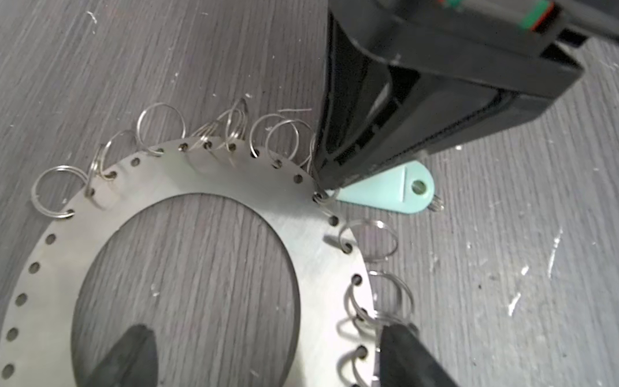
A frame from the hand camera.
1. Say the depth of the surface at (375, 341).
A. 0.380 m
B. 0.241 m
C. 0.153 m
C.
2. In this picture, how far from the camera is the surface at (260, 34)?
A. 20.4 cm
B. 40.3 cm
A.
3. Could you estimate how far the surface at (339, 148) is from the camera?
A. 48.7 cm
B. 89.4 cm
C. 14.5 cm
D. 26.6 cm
C.
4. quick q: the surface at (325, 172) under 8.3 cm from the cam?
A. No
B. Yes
A.
